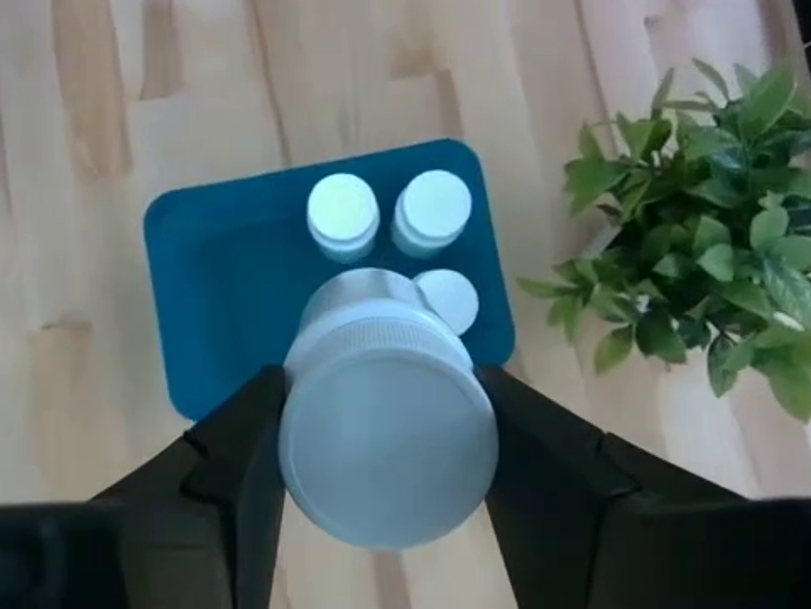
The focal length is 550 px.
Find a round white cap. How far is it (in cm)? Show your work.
Pixel: (448, 290)
Endpoints: (427, 272), (474, 319)
Size in the image = √((474 − 427)² + (319 − 272)²) = 66 px
True size ≈ 3.4 cm
Depth = focal length × true size ÷ size in the image = 550 × 3.4 ÷ 66 = 28.3 cm
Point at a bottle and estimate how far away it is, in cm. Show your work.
Pixel: (343, 208)
Endpoints: (308, 219), (379, 219)
Size in the image = 379 − 308 = 71 px
True size ≈ 3.8 cm
Depth = focal length × true size ÷ size in the image = 550 × 3.8 ÷ 71 = 29.4 cm
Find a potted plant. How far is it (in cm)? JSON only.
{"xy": [730, 213], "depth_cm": 23.2}
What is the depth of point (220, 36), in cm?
37.9
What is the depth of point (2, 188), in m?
0.377
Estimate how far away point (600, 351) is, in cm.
25.9
